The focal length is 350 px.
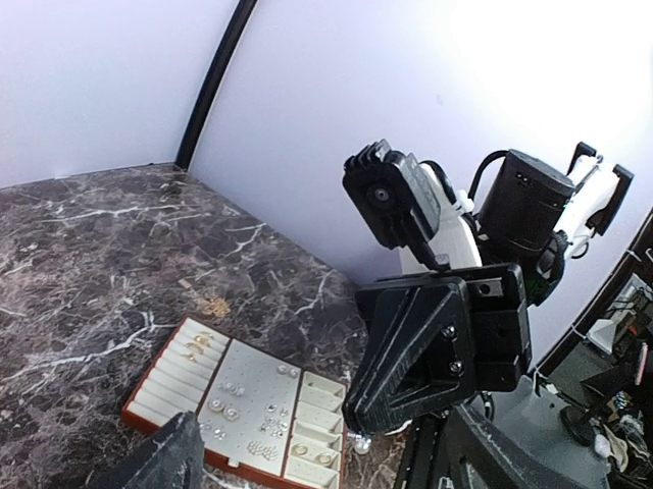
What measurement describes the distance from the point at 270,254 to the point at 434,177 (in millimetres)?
490

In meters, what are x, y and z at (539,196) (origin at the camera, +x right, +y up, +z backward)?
(0.149, 0.034, -0.202)

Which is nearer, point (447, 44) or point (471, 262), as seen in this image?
point (471, 262)

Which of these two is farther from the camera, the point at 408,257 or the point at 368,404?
the point at 408,257

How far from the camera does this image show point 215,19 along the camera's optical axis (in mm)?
664

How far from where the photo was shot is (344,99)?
689 mm

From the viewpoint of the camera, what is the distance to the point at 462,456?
77mm

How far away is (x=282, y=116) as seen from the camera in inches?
29.61

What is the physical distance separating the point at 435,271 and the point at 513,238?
7.4cm

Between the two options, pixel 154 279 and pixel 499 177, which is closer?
pixel 499 177

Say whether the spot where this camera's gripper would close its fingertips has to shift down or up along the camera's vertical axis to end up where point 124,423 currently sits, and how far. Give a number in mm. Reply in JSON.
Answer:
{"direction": "down", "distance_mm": 107}

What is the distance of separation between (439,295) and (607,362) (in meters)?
4.84

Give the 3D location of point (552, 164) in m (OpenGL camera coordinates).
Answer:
(0.451, 0.157, -0.557)

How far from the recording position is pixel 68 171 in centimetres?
55.9

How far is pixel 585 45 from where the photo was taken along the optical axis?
464mm

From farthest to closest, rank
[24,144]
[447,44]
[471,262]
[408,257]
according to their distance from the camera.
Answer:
[447,44] > [24,144] > [408,257] > [471,262]

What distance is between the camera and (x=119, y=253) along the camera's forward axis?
44.5 cm

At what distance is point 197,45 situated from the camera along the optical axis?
0.67 metres

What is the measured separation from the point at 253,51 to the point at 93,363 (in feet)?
2.41

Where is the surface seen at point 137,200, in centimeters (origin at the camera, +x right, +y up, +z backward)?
(-33.2, 8.4, -58.3)

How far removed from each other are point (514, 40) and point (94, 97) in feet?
2.65

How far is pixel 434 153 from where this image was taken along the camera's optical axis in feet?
2.12

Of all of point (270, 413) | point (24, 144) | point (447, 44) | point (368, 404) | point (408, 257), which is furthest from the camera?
point (447, 44)

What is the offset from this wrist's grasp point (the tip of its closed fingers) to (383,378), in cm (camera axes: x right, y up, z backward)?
(2.5, -0.2, -4.8)

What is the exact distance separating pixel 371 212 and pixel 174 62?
2.288 ft

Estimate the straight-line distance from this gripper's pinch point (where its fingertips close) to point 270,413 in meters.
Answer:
0.26

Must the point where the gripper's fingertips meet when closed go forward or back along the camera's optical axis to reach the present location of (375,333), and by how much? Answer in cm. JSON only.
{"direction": "forward", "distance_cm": 7.5}
